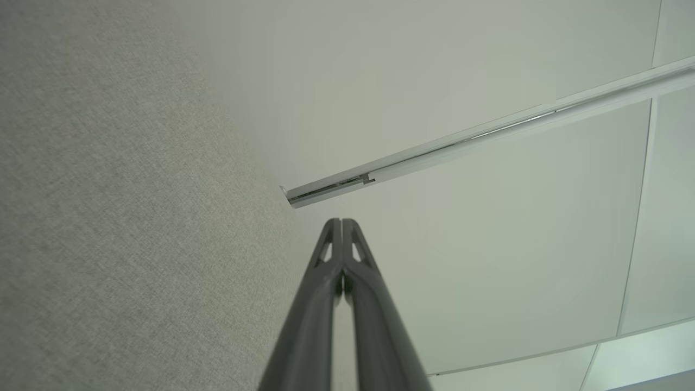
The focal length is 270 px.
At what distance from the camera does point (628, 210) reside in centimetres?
83.9

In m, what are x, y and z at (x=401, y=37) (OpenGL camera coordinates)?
(0.124, 0.398, -0.609)

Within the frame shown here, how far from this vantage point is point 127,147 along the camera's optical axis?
19.1 cm

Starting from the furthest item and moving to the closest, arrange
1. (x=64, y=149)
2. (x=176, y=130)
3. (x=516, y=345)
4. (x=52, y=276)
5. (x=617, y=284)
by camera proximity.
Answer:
(x=516, y=345) > (x=617, y=284) > (x=176, y=130) > (x=64, y=149) > (x=52, y=276)

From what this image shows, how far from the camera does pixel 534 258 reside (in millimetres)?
943

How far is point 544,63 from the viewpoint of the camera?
24.93 inches

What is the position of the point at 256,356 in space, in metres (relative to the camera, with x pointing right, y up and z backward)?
(-0.088, -0.143, -0.252)

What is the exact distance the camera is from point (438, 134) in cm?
72.9

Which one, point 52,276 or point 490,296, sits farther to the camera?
point 490,296

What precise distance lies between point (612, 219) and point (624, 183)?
0.444 feet

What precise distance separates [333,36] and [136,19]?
0.46 meters

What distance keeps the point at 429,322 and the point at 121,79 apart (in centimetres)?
121.4

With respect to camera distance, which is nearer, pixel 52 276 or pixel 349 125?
pixel 52 276

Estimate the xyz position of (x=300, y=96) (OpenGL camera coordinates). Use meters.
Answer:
(-0.122, 0.285, -0.676)

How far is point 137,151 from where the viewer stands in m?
0.20

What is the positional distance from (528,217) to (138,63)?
100.8 centimetres

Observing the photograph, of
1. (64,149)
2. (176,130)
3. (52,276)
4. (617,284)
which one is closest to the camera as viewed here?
(52,276)

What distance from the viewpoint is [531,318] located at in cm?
110.7

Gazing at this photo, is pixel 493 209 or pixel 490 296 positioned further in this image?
pixel 490 296

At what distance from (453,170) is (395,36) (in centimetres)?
38.6

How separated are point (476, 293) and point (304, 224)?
2.374 ft

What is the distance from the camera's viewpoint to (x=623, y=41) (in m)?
0.60

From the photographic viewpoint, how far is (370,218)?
33.75 inches
